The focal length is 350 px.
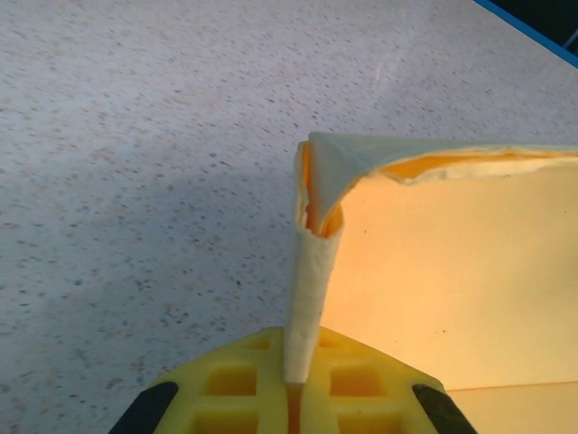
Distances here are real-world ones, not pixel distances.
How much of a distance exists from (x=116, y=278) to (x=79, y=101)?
0.456 feet

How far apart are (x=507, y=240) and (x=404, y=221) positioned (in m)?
0.037

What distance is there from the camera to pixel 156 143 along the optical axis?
23.0cm

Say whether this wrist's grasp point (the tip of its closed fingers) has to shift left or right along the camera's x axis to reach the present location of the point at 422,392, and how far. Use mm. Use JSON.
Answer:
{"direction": "right", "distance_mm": 22}

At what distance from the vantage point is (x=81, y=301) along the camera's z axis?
164 mm

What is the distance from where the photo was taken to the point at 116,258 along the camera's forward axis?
0.180 meters

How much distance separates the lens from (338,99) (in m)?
0.302

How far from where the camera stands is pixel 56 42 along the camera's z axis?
268 mm

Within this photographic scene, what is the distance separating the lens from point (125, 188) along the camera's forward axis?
0.205m

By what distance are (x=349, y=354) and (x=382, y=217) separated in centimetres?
4.0

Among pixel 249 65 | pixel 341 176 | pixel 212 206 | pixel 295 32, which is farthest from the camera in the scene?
pixel 295 32

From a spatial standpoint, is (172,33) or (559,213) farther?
(172,33)

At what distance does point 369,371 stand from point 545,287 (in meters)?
0.088

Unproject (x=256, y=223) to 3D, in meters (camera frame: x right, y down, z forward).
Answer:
(-0.020, 0.004, 0.210)

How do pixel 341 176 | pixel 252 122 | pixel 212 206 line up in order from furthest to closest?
pixel 252 122
pixel 212 206
pixel 341 176

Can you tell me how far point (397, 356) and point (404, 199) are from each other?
6.1 centimetres

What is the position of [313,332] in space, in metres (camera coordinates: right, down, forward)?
(0.004, 0.019, 0.058)

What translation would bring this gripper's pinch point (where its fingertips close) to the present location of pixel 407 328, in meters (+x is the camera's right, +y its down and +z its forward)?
(0.039, 0.004, 0.025)

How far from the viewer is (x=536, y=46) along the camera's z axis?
1.528 ft

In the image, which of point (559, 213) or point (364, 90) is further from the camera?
point (364, 90)

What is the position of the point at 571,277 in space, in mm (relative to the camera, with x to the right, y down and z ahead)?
(96, 21, 118)

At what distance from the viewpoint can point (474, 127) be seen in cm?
32.1

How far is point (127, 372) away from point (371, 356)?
12.4 cm

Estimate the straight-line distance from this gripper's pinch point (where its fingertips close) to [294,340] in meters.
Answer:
0.036

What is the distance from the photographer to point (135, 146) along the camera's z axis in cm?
22.5

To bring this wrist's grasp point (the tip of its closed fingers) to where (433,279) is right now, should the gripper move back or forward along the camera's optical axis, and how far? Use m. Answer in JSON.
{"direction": "forward", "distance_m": 0.018}

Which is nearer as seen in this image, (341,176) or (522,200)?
(341,176)
